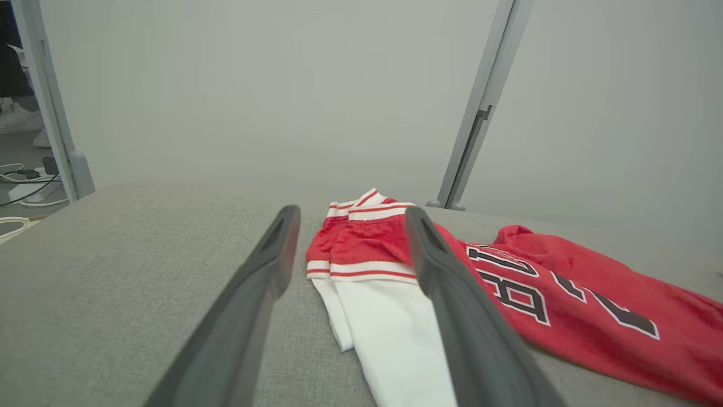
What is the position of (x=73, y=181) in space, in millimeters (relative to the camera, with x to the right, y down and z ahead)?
(-819, -45, 751)

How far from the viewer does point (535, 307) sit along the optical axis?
0.230 metres

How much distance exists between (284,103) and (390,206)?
0.462m

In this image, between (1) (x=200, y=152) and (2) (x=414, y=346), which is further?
(1) (x=200, y=152)

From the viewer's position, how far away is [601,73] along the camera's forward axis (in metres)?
0.592

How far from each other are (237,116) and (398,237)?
564 millimetres

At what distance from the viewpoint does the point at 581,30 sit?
0.556 metres

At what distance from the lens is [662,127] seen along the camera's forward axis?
64.0 cm

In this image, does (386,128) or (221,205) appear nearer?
(221,205)

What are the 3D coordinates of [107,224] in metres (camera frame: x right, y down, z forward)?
(-0.284, 0.030, 0.299)

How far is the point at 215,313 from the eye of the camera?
0.210 ft

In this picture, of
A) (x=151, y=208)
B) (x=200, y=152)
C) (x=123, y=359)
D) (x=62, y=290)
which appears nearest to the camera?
(x=123, y=359)

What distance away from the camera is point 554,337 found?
21.8cm

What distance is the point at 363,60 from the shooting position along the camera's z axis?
597 millimetres

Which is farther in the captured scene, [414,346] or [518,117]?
[518,117]

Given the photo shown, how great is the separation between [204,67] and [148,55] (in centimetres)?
12.8

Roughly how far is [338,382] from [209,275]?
14.9cm

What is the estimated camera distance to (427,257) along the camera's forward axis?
0.261 feet

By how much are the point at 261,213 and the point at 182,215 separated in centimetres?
9.1

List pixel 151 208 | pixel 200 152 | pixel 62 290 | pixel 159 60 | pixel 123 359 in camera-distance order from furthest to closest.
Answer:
pixel 200 152, pixel 159 60, pixel 151 208, pixel 62 290, pixel 123 359

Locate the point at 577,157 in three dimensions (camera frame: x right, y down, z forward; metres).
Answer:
(0.554, -0.100, 0.687)

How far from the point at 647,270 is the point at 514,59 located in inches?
18.36

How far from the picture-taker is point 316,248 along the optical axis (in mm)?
281
